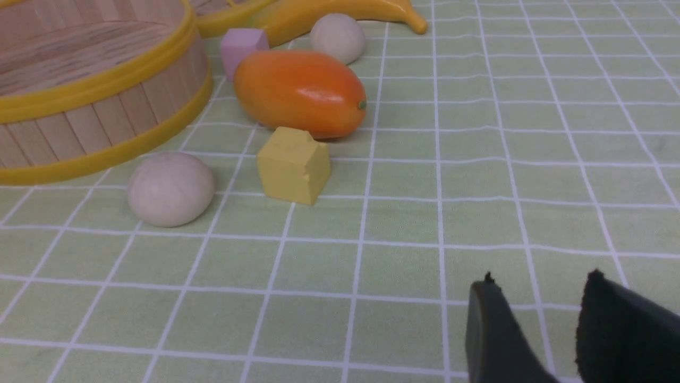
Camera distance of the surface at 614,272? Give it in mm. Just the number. 266
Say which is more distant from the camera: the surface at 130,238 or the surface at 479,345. surface at 130,238
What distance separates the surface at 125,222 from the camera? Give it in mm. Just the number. 319
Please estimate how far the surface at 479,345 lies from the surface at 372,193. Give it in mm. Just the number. 238
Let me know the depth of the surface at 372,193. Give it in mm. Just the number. 325
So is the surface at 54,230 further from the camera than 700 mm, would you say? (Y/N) N
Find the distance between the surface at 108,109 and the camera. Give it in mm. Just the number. 340
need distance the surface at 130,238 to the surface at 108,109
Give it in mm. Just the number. 99
